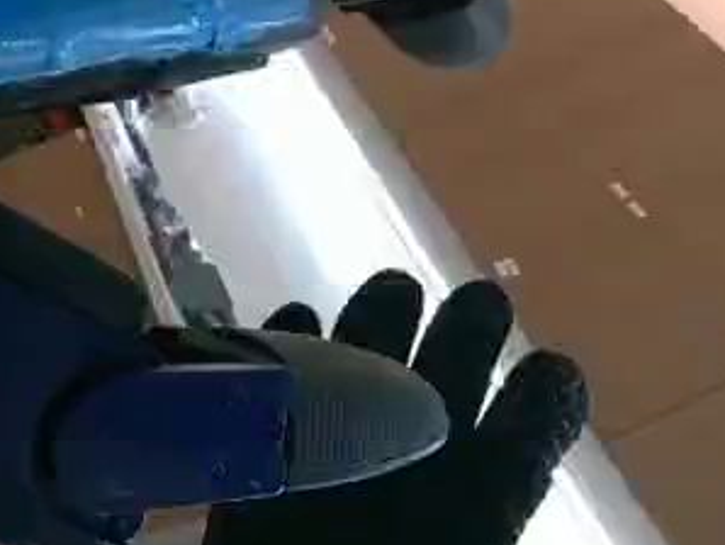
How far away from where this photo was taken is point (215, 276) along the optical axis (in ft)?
8.468

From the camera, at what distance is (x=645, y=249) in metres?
2.080

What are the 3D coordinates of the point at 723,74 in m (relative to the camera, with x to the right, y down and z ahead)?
(0.877, -0.484, 2.323)

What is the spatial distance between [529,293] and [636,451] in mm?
418

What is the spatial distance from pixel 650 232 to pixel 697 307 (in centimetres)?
21.5

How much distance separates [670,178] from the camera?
217.4 centimetres

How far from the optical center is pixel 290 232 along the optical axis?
9.086 ft

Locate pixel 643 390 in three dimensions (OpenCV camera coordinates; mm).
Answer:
(544, 227, 1891)

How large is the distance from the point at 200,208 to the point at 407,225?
0.754 m

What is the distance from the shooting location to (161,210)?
9.060 feet

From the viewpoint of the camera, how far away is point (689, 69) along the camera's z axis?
235.9 centimetres

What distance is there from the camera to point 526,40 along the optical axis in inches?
100.60

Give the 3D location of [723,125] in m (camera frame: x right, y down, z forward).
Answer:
(0.839, -0.344, 2.230)

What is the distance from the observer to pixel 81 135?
104.89 inches

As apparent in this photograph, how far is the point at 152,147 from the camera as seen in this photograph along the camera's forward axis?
3.122 meters
